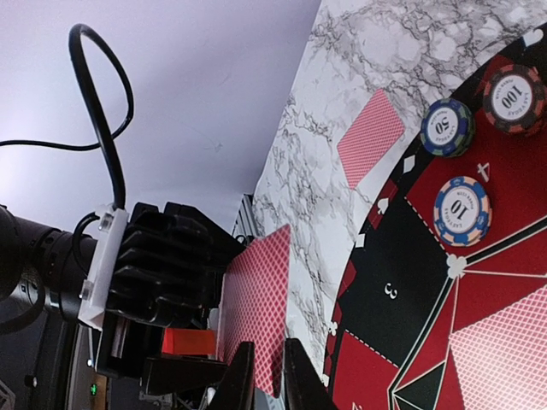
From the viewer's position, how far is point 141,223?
89 mm

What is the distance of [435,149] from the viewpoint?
0.561ft

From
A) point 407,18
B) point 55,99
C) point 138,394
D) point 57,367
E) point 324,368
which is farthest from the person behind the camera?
point 57,367

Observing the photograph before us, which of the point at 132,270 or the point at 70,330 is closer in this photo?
the point at 132,270

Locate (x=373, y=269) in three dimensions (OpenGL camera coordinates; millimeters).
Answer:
(91, -56, -234)

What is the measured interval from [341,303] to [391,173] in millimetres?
131

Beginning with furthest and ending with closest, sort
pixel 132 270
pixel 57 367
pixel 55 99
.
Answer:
pixel 57 367 > pixel 55 99 > pixel 132 270

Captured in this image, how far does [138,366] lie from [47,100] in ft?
1.77

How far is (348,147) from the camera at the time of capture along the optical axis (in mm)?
298

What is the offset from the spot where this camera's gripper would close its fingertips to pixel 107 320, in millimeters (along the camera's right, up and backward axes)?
(-84, -10, -36)

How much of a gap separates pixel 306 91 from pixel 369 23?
15.5 centimetres

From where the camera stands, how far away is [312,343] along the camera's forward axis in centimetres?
31.0

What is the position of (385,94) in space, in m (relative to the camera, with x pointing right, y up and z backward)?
(0.110, 0.101, -0.248)

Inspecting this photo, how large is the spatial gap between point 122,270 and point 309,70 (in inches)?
16.12

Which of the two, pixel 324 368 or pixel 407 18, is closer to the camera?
pixel 407 18

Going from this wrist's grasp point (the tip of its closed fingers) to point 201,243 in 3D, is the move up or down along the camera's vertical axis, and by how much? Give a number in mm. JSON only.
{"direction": "up", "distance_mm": 40}

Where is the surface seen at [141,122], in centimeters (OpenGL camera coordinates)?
(-24.0, 15.3, -51.7)

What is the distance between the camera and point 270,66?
495 mm

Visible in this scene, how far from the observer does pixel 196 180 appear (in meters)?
0.63

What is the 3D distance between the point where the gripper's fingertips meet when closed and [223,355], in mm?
73

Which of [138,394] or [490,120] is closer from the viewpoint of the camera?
[490,120]

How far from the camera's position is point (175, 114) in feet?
1.71

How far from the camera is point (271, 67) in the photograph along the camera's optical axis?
495mm

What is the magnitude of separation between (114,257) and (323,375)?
0.886 feet

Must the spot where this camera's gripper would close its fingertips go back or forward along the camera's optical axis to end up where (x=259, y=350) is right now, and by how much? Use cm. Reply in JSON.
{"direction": "forward", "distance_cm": 2.2}

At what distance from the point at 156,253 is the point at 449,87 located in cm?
21.5

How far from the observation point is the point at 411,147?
20.9 centimetres
